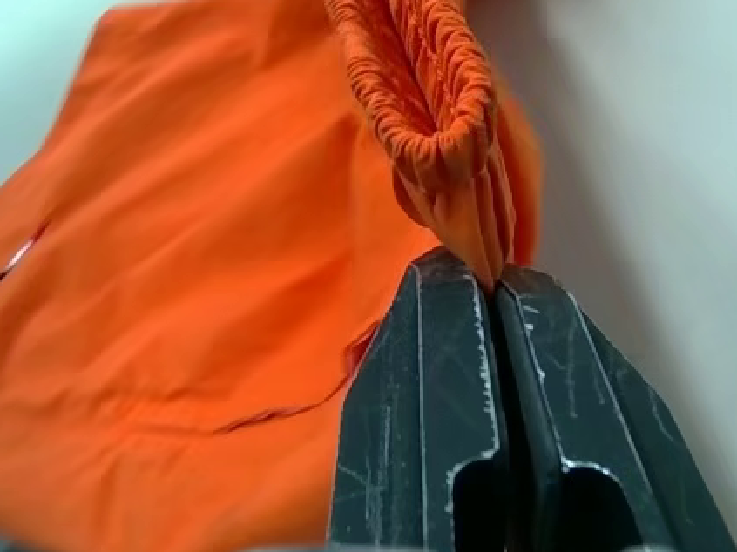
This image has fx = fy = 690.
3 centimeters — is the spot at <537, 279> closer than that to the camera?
nope
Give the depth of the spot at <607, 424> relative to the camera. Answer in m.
Its depth is about 0.062 meters.
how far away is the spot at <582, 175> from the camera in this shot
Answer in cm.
The camera is 21.7 centimeters from the spot at <582, 175>.
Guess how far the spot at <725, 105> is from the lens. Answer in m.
The depth is 0.214 meters.
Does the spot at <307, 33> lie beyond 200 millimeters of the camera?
yep
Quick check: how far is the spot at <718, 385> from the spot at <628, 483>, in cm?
Close to 12.6 centimeters.
